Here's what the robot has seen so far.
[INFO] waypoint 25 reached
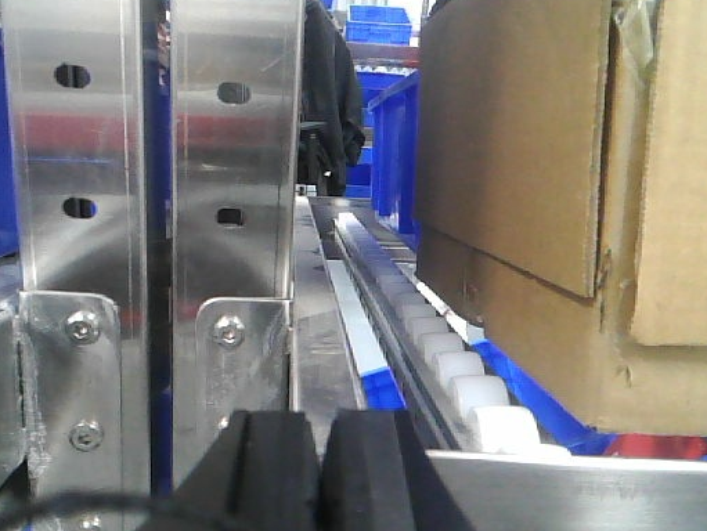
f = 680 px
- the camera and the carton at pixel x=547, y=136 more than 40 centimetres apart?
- No
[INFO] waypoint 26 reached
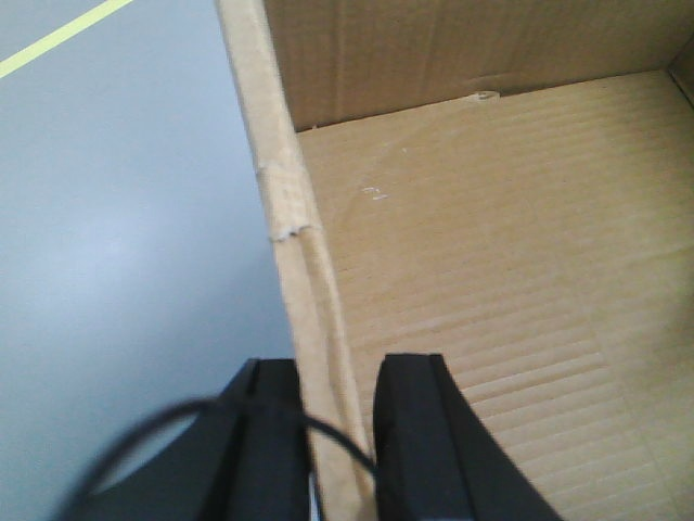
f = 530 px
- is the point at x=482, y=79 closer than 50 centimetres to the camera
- Yes
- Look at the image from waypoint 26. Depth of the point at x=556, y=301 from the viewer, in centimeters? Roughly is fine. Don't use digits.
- Thirty centimetres
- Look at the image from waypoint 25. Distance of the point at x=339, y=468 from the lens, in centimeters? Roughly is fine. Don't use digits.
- Ten centimetres
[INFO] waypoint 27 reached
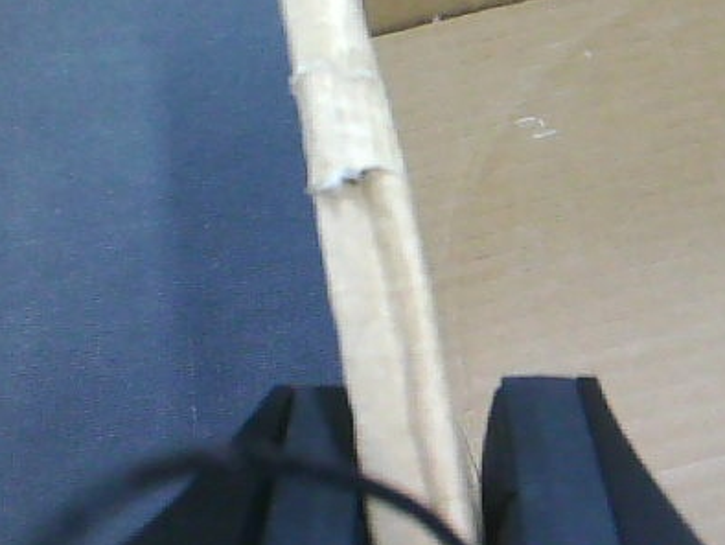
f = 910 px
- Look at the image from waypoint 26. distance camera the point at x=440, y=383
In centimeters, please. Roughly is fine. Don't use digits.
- Ten centimetres
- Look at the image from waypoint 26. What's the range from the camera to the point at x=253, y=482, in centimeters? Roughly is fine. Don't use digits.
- Eight centimetres
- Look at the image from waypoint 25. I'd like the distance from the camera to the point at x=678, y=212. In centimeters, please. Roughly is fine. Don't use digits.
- Twenty-three centimetres
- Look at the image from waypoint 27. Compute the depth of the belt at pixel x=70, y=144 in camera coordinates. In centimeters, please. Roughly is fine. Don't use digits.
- Fifty-five centimetres
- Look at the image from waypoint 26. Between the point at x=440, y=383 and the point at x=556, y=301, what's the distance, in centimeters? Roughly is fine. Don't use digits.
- Twenty-three centimetres
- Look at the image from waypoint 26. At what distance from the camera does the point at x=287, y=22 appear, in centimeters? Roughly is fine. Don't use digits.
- Twenty-six centimetres
